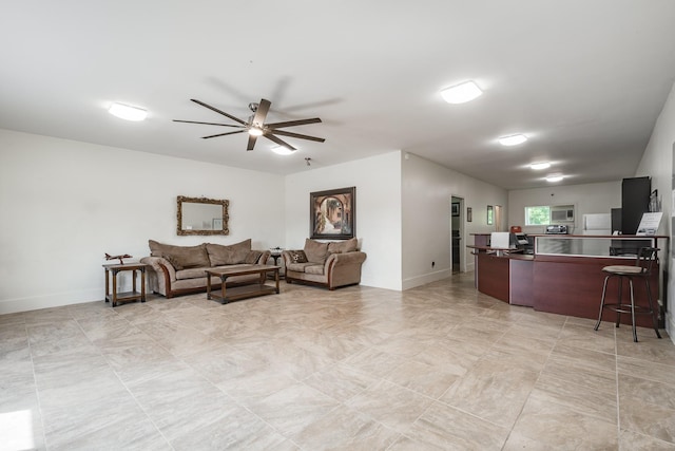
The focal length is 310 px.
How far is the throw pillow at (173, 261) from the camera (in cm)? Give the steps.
Edge pixels: (164, 253), (181, 270)
Actual size ≈ 41.5 cm
Apparent size = √((181 - 164)² + (270 - 253)²) = 24 px
Distance = focal length · actual size / apparent size = 310 · 41.5 / 24 = 536.0 cm
